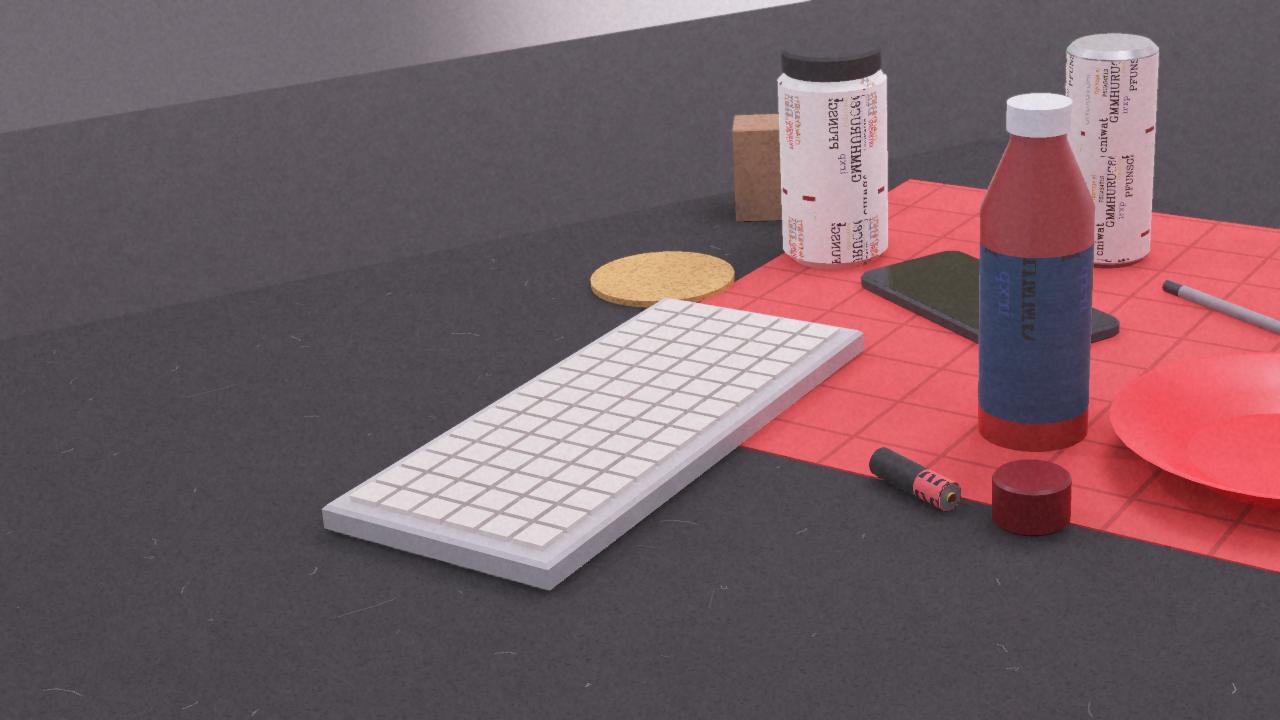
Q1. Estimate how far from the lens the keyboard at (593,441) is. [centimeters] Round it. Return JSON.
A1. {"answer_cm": 93}

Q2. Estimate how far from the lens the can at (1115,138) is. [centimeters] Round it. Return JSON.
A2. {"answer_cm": 112}

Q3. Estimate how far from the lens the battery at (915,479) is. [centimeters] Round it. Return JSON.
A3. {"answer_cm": 88}

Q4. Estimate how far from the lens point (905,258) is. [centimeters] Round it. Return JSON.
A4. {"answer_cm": 119}

